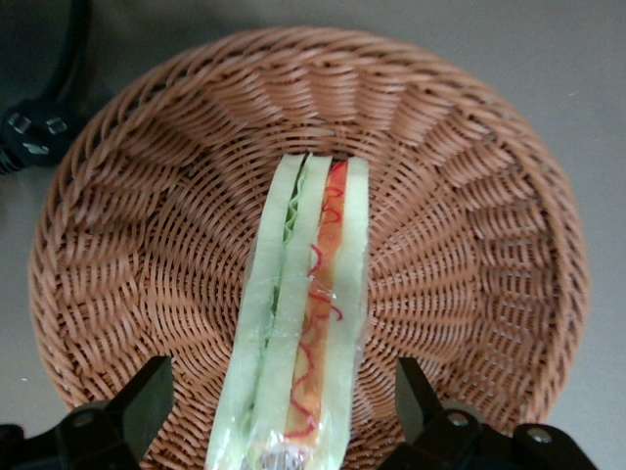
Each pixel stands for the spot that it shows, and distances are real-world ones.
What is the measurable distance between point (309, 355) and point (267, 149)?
121 millimetres

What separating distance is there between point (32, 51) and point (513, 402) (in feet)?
1.118

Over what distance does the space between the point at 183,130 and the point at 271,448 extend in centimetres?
15.2

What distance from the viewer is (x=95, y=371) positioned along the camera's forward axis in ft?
0.732

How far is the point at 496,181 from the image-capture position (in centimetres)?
19.7

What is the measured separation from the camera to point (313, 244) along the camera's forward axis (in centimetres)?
17.3

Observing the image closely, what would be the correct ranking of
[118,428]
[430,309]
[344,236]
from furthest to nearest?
[430,309], [344,236], [118,428]

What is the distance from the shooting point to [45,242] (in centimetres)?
19.0

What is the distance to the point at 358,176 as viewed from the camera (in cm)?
19.2

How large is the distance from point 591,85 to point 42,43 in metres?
0.316

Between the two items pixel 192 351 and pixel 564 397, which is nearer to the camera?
pixel 192 351

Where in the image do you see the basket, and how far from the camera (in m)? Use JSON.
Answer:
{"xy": [469, 196], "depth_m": 0.220}

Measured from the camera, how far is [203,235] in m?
0.234

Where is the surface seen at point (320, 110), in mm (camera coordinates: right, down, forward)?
(3, -70, 203)

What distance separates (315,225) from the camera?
0.582 feet

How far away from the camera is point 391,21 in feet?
0.693

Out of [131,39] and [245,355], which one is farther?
[131,39]

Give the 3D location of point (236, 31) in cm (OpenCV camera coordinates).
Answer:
(-4.4, -11.6, 21.1)

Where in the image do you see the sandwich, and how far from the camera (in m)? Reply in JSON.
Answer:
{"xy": [308, 323], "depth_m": 0.155}
